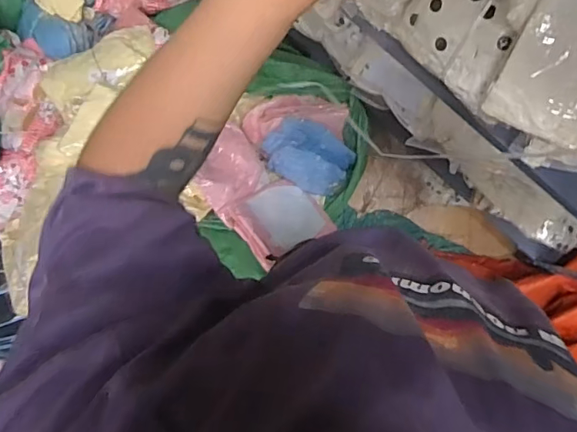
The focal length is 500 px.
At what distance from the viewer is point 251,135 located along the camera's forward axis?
1505mm

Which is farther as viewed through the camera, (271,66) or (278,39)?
(271,66)

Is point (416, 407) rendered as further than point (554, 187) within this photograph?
No

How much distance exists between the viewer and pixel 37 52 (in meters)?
1.617

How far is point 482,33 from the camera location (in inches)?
27.00

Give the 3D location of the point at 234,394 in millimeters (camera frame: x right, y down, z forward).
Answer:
(-29, 97, 270)

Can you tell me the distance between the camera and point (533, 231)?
1280mm

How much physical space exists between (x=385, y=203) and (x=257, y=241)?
1.476 ft

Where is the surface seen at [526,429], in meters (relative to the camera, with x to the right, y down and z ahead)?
(0.130, 0.116, 0.271)

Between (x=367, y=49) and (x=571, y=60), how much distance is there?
0.551 meters

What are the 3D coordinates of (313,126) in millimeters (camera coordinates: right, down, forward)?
(70, -251, 1395)

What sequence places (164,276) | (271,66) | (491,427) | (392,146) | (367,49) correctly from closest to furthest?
(491,427) < (164,276) < (367,49) < (271,66) < (392,146)

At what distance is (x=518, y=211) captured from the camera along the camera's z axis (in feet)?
4.163

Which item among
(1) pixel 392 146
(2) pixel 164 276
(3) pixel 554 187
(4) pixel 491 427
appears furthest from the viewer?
(1) pixel 392 146

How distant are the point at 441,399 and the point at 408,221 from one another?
4.324ft

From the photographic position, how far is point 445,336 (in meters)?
0.353

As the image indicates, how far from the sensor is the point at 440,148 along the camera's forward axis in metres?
1.177

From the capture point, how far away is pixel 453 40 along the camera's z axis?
726 millimetres

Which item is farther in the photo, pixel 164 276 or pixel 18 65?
pixel 18 65

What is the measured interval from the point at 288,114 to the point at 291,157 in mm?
124

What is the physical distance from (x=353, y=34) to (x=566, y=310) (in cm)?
94.5

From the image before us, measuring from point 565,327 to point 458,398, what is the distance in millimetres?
1318

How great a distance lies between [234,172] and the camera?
4.793ft
